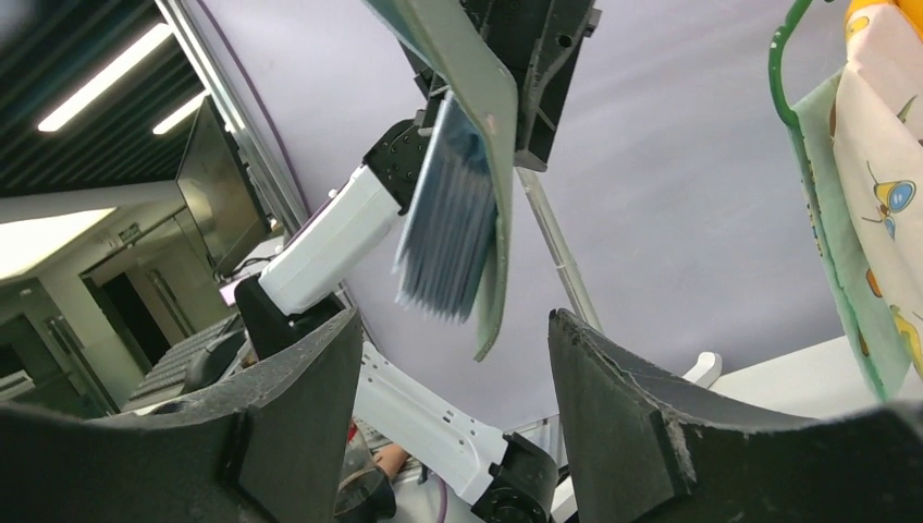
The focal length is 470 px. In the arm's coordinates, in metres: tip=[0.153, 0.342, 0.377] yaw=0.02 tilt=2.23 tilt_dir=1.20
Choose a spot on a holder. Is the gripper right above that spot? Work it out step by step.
Holder: pixel (457, 218)
Going straight down, the gripper lands at: (454, 316)
Offset right in the picture ≈ 0.015 m
Offset up in the picture ≈ -0.008 m (as if seen from straight overhead; perspective puts the point's pixel above the landing spot)
Picture right, in the arm's axes = (cos(yaw), sin(yaw)) = (cos(0.02), sin(0.02)) = (1.000, 0.020)
Picture up, in the arm's axes = (-sin(yaw), cos(yaw)) = (-0.020, 1.000)
Move = offset right · picture right + offset up · picture up = 0.015 · (1.000, 0.020) + (-0.008) · (-0.020, 1.000) = (0.015, -0.008) m
Goal = tip + move = (0.153, 0.342) + (0.015, -0.008) = (0.168, 0.334) m
Length of the move = √(0.015² + (-0.008)²) = 0.017 m
Lined up (within 0.02 m)? 0.017 < 0.02, so yes
